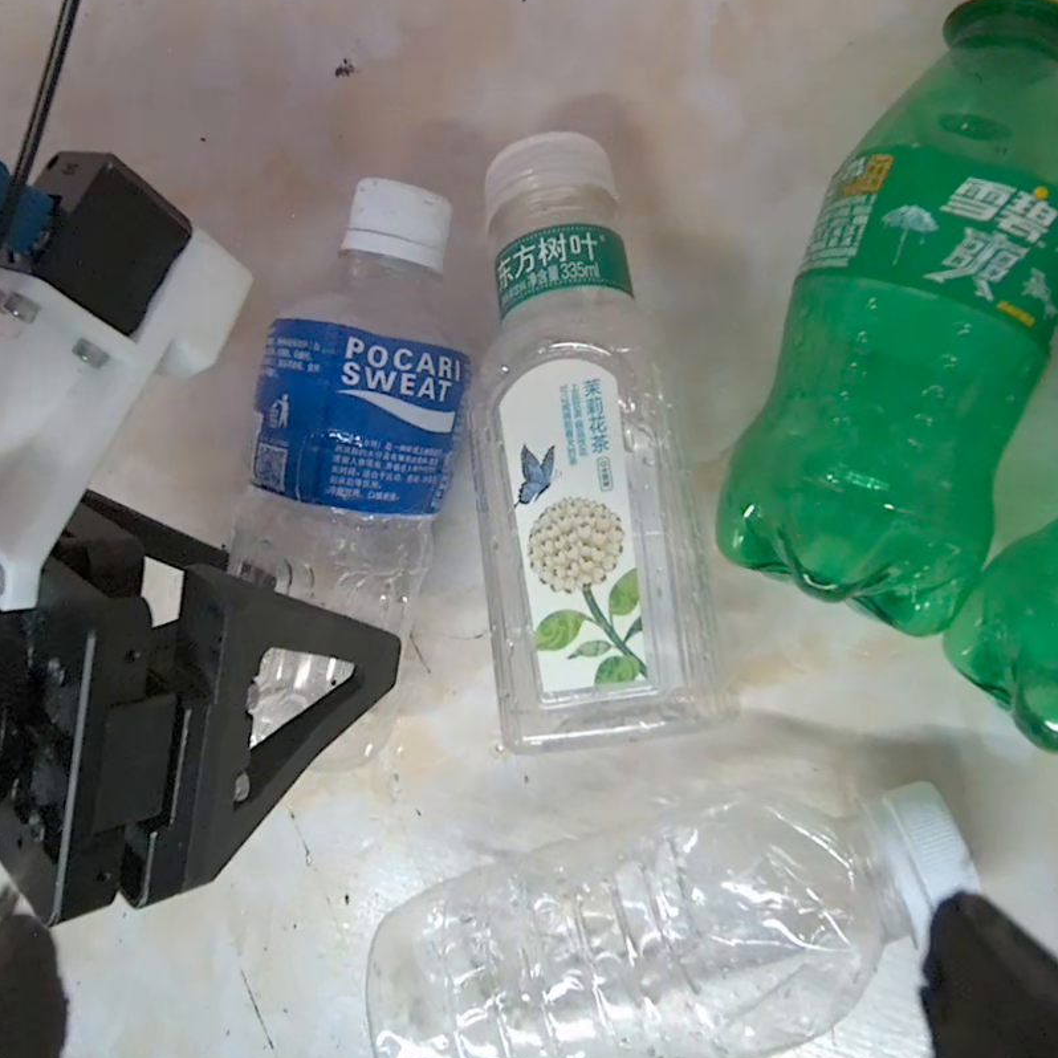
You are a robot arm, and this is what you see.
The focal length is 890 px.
Pushing the tea bottle at (585, 512) over toward the blue-labelled bottle at (357, 416): left or right, camera view?
left
If x increases rightward in the image, is the image x of the blue-labelled bottle at (357, 416) minus the image x of the tea bottle at (585, 512) negative or positive?
negative
